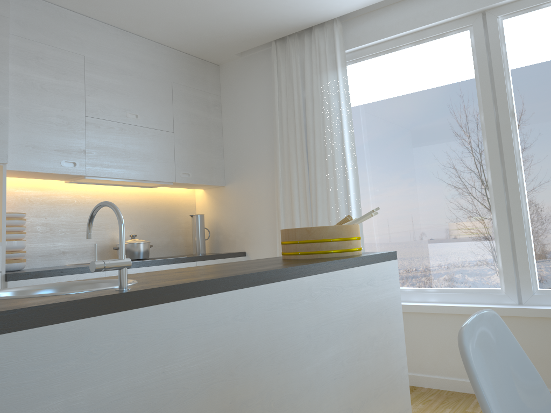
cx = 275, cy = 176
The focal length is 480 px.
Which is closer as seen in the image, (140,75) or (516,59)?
(516,59)

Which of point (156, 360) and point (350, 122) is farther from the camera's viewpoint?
point (350, 122)

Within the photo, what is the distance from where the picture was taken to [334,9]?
3.54m

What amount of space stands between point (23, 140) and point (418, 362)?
293 cm

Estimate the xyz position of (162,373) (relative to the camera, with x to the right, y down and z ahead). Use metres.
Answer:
(-0.26, 0.46, 1.10)

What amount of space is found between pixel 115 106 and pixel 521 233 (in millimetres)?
2888

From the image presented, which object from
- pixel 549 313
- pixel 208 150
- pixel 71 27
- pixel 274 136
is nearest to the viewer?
pixel 549 313

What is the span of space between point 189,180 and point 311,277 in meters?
2.51

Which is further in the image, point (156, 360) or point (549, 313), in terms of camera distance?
point (549, 313)

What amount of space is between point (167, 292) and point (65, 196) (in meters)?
2.70

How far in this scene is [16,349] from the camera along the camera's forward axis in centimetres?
85

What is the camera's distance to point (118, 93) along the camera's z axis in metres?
3.53

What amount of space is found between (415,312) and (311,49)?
213 centimetres

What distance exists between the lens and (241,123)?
4.29 m

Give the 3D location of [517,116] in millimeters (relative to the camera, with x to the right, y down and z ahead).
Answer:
(1550, -384, 3045)

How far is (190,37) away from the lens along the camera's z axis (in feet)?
12.7

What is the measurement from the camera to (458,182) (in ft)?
10.6

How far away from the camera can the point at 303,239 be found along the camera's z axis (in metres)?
2.11

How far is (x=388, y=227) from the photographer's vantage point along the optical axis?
3.51m

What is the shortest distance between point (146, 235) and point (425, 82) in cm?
255

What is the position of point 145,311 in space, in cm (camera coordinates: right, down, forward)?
(-30, 31, 108)

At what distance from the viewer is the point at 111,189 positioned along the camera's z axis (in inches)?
151

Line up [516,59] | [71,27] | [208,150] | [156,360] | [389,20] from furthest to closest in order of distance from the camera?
[208,150] → [389,20] → [71,27] → [516,59] → [156,360]
